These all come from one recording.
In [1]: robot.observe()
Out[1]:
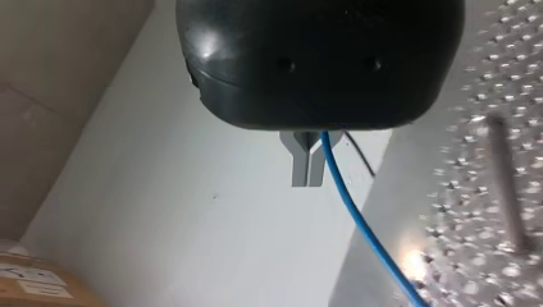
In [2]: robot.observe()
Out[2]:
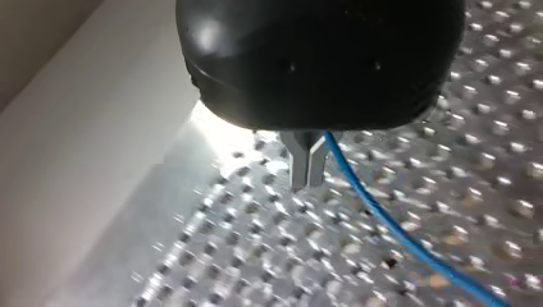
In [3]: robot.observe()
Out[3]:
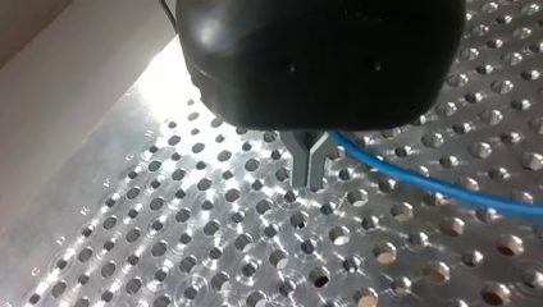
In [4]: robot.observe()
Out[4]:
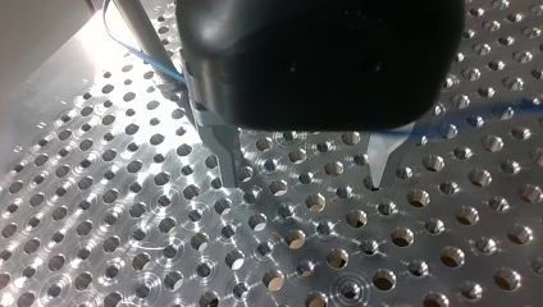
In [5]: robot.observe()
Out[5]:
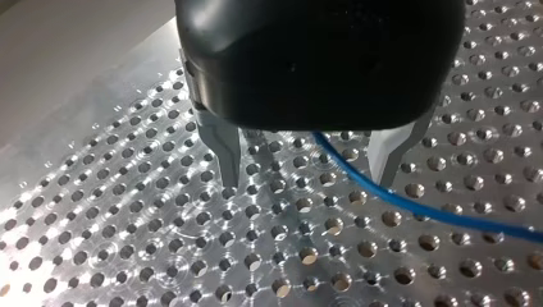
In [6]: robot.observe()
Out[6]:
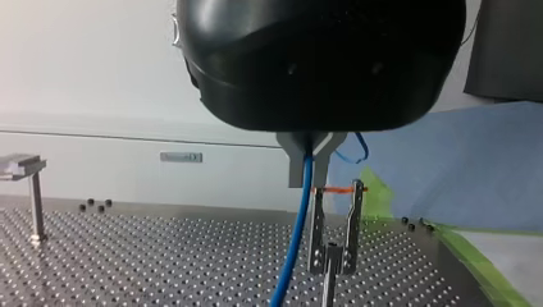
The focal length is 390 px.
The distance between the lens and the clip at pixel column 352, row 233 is 0.25 m.
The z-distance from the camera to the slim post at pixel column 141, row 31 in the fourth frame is 0.21 m.
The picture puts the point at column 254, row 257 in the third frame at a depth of 0.18 m.
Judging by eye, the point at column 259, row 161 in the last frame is 1.11 m from the camera.
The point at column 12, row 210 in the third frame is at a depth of 1.31 m.
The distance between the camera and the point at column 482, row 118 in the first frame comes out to 0.31 m.
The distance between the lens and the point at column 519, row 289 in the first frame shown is 0.25 m.
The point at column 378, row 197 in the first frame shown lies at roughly 0.33 m from the camera.
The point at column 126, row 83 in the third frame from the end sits 0.25 m from the camera.
